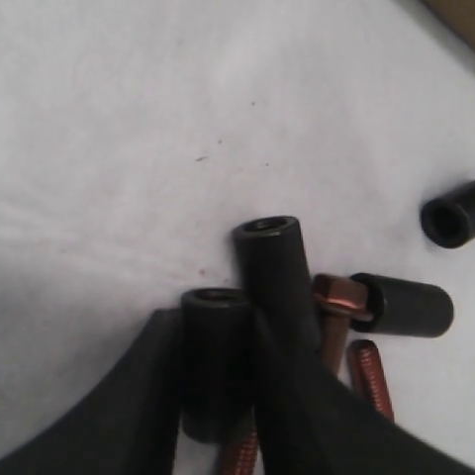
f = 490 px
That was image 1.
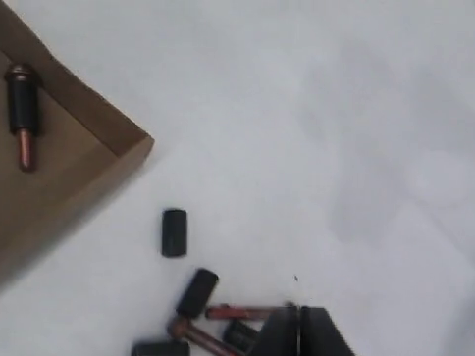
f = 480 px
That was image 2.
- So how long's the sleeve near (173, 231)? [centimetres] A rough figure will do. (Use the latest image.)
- Best guess, 4 cm.
